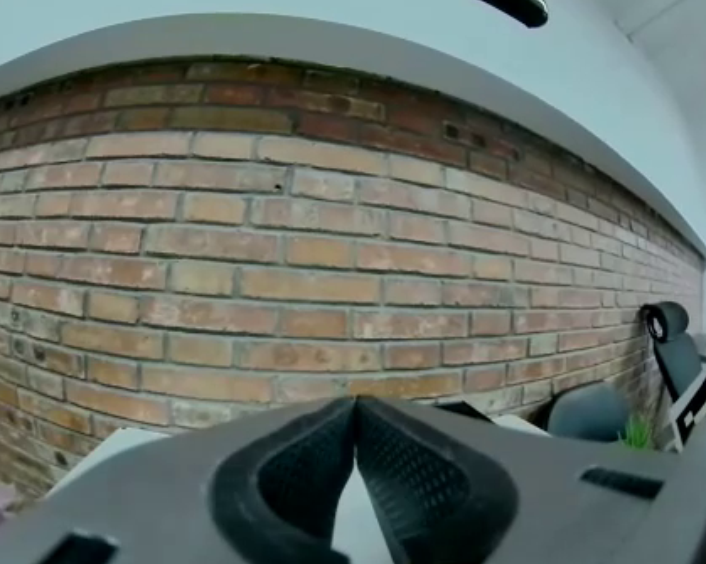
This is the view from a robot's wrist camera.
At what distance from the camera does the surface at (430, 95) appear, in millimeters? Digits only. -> 461
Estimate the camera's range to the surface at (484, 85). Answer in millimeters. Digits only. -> 373
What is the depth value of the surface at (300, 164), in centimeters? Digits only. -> 40.2
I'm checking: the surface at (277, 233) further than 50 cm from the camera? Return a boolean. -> False
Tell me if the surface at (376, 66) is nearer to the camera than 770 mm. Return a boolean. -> True
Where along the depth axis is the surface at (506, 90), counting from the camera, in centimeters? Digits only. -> 37.2
